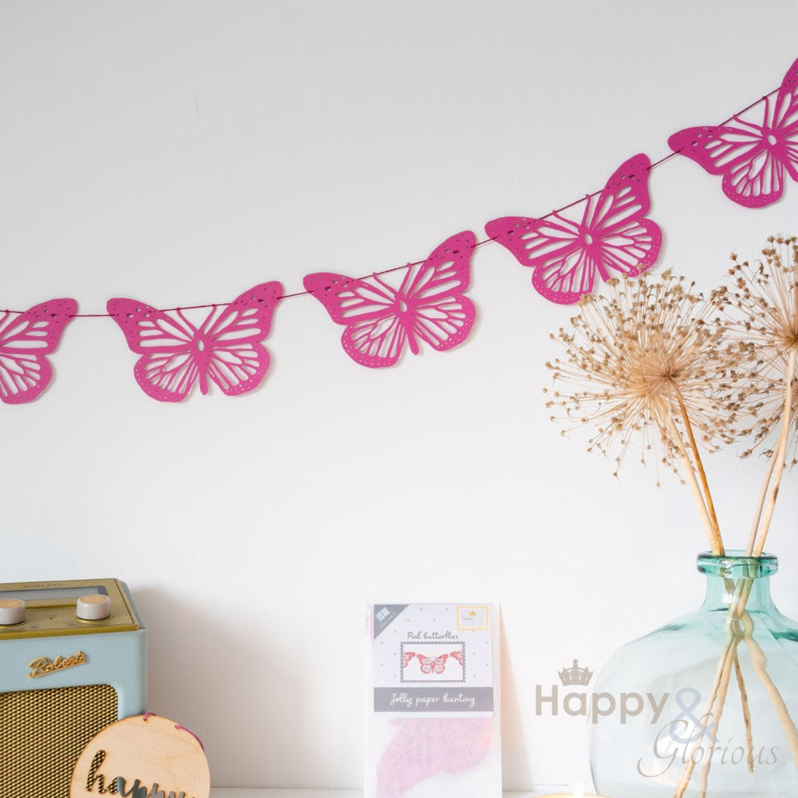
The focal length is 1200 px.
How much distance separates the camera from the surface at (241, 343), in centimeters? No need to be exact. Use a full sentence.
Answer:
Along the camera's viewing axis, the surface at (241, 343) is 112 centimeters out.
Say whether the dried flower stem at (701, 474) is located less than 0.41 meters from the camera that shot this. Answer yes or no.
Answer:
no
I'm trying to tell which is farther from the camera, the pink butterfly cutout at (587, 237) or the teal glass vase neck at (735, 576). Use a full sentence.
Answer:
Of the pink butterfly cutout at (587, 237) and the teal glass vase neck at (735, 576), the more distant from the viewpoint is the pink butterfly cutout.
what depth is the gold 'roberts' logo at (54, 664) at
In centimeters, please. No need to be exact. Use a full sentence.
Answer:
The z-distance from the camera to the gold 'roberts' logo at (54, 664) is 93 centimeters.
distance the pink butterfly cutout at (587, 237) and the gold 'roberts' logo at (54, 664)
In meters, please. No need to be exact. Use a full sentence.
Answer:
The real-world distance between the pink butterfly cutout at (587, 237) and the gold 'roberts' logo at (54, 664) is approximately 0.59 meters.
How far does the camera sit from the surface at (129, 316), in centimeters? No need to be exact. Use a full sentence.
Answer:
In this image, the depth of the surface at (129, 316) is roughly 113 centimeters.
